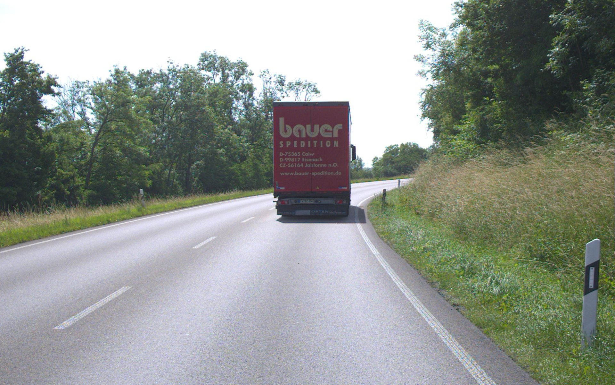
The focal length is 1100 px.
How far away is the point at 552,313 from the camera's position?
464 inches

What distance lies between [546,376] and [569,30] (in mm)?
26024

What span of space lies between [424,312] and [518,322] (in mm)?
1233

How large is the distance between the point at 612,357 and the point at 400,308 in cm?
407

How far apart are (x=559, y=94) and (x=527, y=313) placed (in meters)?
27.4

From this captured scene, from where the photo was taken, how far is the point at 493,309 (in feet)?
41.1

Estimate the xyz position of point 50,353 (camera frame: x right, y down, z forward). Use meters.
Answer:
(-2.21, 1.41, 9.49)

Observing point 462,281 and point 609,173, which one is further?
point 609,173

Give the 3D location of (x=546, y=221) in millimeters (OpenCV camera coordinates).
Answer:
(3982, 546, 18115)

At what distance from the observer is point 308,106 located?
1416 inches

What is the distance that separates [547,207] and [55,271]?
325 inches

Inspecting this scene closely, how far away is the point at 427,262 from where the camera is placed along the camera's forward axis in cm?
1890

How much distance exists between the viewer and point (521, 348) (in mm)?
9679

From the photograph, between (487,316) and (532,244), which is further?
(532,244)

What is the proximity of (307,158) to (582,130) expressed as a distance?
39.9 ft

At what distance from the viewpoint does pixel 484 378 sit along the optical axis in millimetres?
8359

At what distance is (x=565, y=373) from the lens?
829 centimetres

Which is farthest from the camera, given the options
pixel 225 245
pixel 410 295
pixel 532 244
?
pixel 225 245

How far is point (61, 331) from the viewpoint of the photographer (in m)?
10.8

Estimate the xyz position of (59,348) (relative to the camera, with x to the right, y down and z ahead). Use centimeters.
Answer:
(-216, 139, 962)

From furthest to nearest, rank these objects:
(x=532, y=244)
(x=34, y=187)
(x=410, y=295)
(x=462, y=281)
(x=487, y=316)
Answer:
1. (x=34, y=187)
2. (x=532, y=244)
3. (x=462, y=281)
4. (x=410, y=295)
5. (x=487, y=316)

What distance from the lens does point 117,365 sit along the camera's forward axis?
349 inches

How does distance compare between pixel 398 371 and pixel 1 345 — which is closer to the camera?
pixel 398 371
